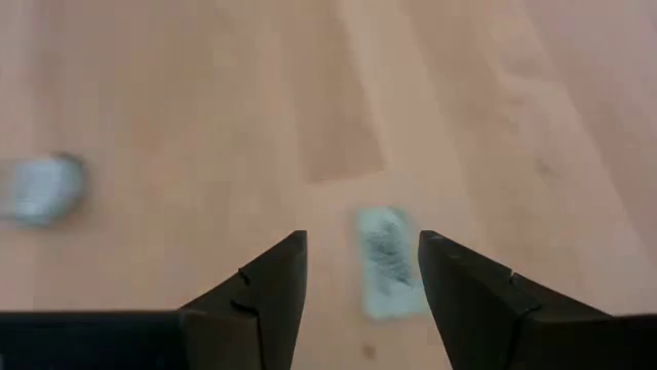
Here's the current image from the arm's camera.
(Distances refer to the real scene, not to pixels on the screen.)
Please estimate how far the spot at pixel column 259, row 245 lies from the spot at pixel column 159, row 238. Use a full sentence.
Measured in 3D, the distance from the spot at pixel column 259, row 245 to the spot at pixel column 159, row 238 is 0.051 m.
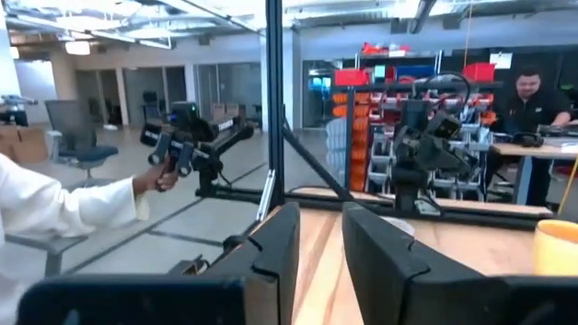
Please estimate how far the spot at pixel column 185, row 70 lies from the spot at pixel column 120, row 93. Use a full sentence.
Measured in 3D, the distance from the spot at pixel column 185, row 70 to the spot at pixel column 120, row 93 is 1.179 m.
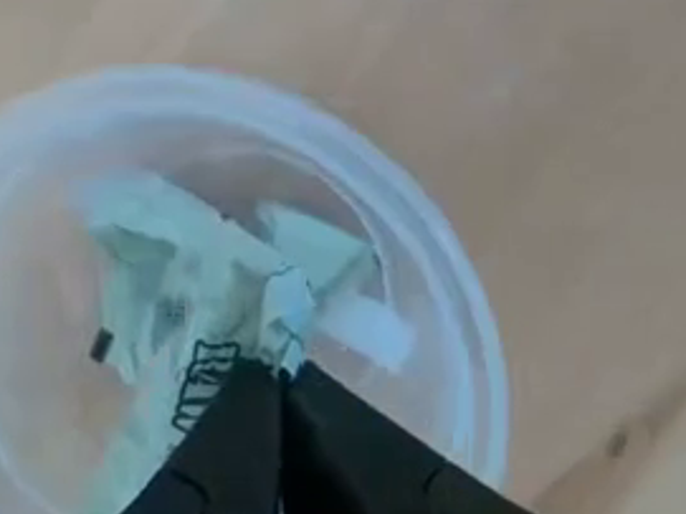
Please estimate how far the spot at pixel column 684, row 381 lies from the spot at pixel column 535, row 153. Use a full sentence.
Measured in 3D, the distance from the spot at pixel column 684, row 381 to the spot at pixel column 535, row 153 is 0.053 m.
